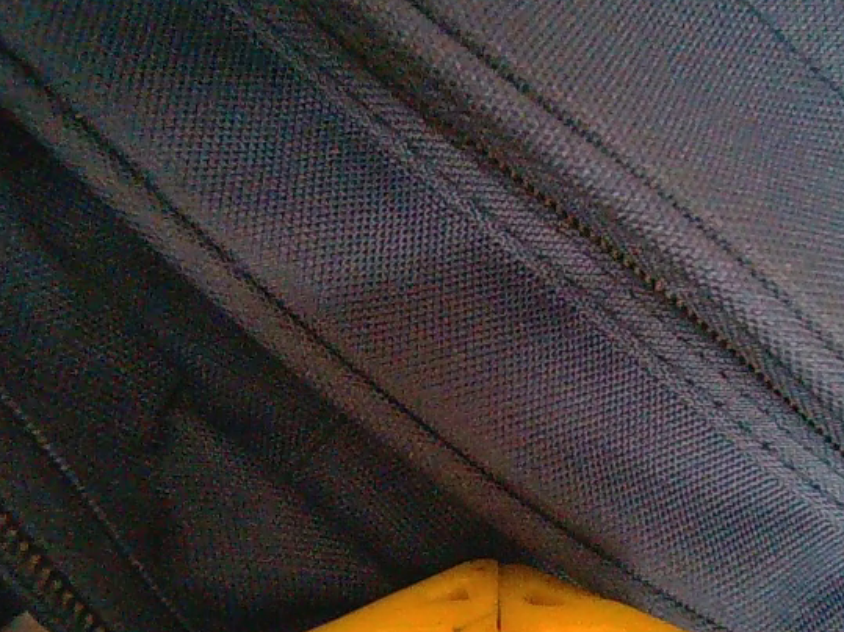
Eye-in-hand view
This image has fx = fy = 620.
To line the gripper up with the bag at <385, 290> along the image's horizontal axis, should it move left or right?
left
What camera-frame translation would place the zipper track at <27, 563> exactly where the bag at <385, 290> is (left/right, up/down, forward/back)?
4.6 centimeters to the right, then 3.6 centimeters up, then 0.3 centimeters forward
